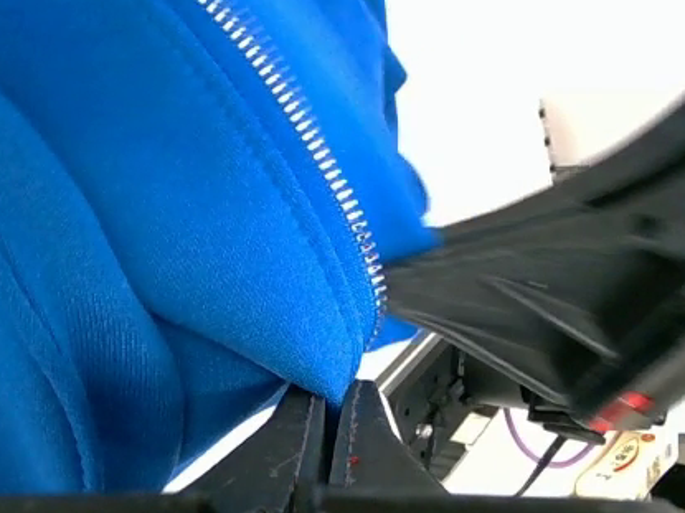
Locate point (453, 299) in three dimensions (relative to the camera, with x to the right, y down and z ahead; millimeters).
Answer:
(34, 13, 199)

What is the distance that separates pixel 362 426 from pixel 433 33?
1.448ft

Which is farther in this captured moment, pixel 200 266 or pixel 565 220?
pixel 565 220

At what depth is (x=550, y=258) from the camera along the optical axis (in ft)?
0.62

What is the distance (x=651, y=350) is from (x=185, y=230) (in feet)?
0.46

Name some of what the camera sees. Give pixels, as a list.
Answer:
- zipper (316, 147)

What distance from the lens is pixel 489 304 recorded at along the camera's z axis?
0.20m

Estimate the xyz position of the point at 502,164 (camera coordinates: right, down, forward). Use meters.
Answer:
(0.141, -0.081, 0.577)

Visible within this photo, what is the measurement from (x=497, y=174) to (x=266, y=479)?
516 millimetres

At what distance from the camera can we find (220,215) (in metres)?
0.14

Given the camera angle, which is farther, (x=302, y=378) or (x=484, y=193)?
(x=484, y=193)

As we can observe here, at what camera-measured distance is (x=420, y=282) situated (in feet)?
0.63

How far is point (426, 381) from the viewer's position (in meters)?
0.48

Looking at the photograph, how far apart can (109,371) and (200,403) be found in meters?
0.02

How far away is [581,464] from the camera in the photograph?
2.181 feet

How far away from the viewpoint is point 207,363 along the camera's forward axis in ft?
0.47

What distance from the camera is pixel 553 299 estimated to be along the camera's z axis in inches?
7.85

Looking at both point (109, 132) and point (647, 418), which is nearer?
point (109, 132)
